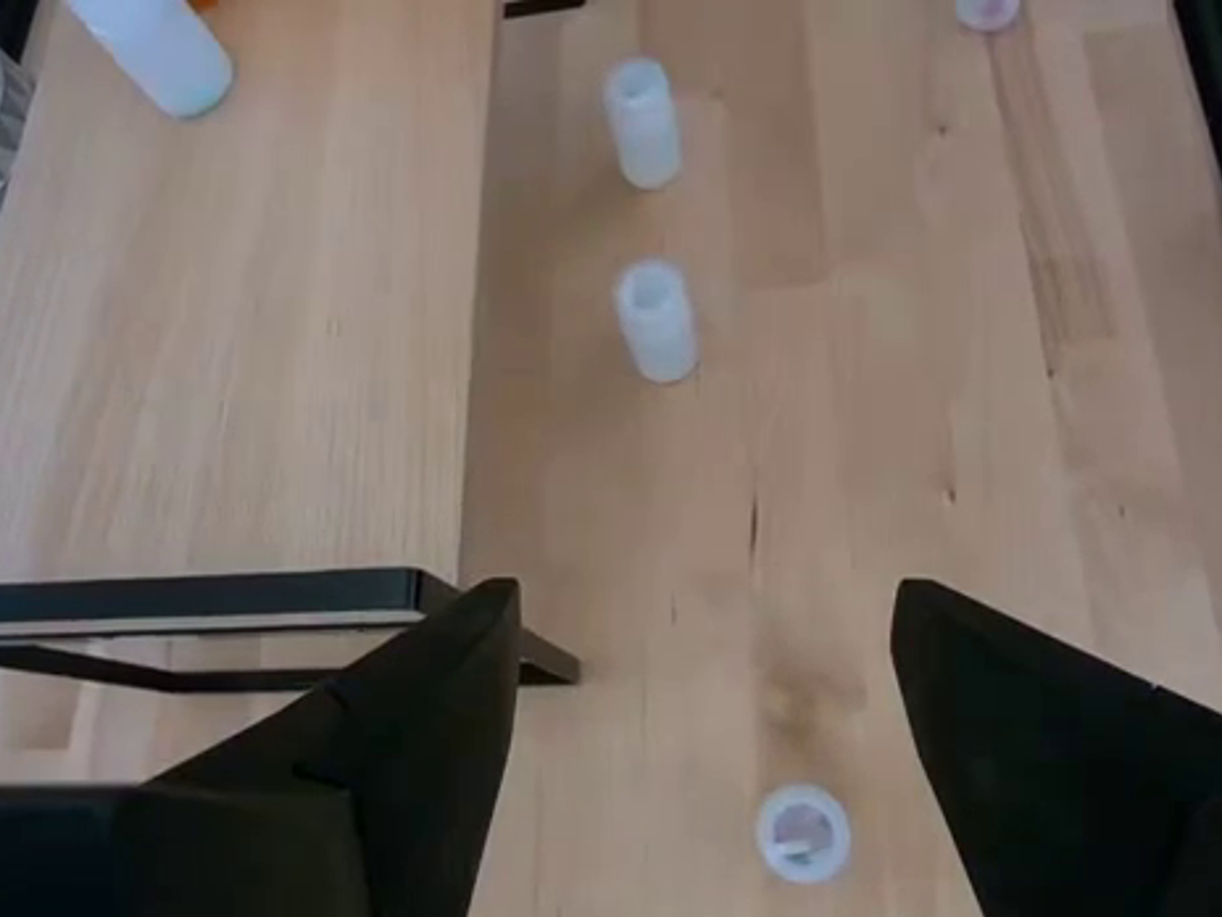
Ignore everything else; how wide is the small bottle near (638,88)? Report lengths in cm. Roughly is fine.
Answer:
About 3cm across.
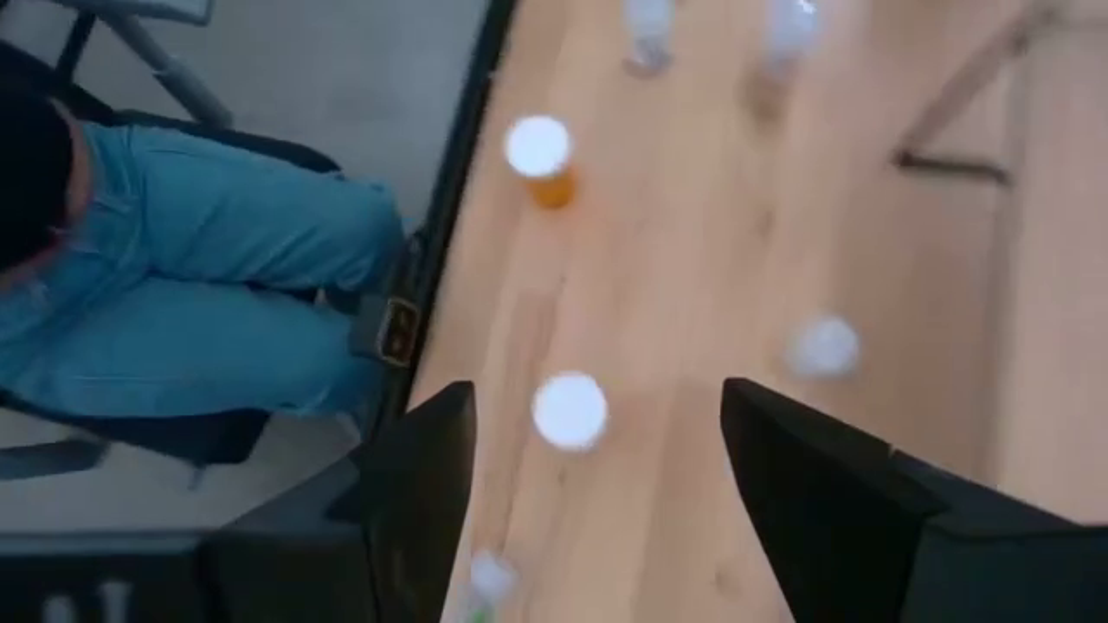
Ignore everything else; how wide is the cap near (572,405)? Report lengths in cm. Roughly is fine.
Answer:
About 4cm across.
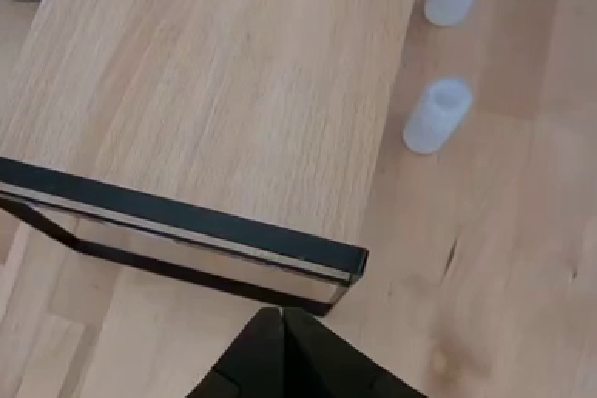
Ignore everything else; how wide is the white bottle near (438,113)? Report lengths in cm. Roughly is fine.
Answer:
About 3cm across.
